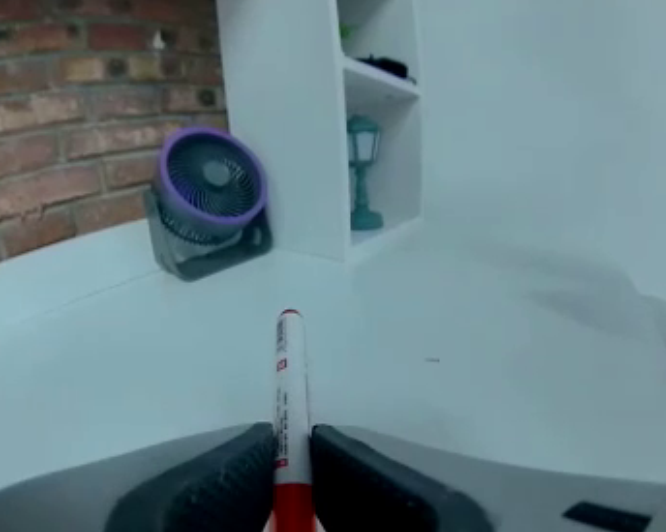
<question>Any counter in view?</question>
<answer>yes</answer>
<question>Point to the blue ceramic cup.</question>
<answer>no blue ceramic cup visible</answer>
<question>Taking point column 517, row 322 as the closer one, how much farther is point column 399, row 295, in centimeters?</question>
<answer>roughly 5.3 centimetres</answer>
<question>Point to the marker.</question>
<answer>column 287, row 370</answer>
